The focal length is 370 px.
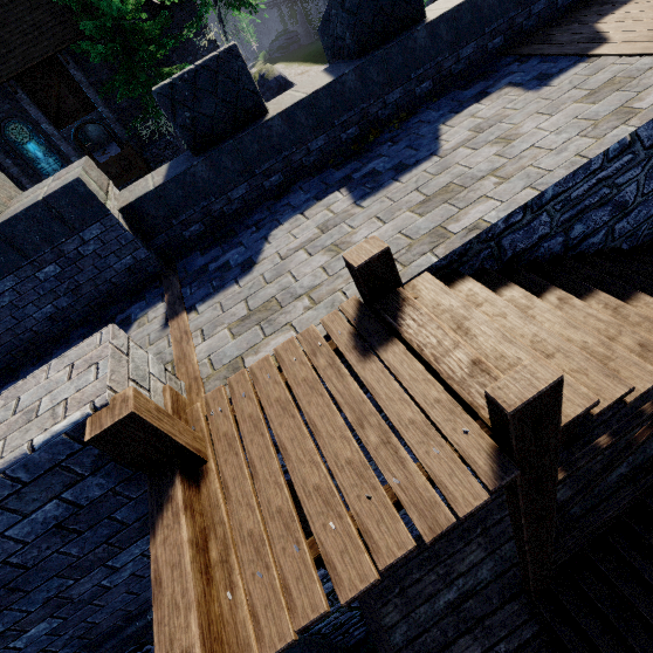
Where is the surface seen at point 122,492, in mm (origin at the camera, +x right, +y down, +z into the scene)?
(-1600, 1292, 3004)

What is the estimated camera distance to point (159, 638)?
6.67 ft

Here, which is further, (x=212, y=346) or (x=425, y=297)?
(x=212, y=346)

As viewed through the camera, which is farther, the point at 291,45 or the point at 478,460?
the point at 291,45

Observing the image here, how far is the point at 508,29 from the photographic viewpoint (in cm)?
618

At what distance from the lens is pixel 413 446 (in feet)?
7.86

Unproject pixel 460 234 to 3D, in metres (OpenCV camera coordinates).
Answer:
(1.37, -0.95, 3.79)

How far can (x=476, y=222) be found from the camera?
3810 millimetres

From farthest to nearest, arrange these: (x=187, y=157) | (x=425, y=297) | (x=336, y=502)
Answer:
(x=187, y=157) → (x=425, y=297) → (x=336, y=502)

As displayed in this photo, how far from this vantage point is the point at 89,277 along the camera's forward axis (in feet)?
17.9

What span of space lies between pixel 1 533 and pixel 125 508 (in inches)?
30.5

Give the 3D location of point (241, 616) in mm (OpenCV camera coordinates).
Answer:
(-476, 1621, 2171)

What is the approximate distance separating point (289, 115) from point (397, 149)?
1713 millimetres

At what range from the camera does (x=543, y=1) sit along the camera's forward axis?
615 centimetres

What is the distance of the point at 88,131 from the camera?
30349mm

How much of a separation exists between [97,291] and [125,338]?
2.93 meters

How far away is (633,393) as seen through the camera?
2605mm

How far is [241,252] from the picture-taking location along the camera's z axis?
5326mm

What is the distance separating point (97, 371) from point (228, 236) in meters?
3.55

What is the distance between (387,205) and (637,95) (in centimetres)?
303

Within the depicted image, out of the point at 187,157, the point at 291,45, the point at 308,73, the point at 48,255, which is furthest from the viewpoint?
the point at 291,45

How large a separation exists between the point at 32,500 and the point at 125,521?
2.50 feet

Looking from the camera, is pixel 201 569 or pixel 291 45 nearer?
pixel 201 569
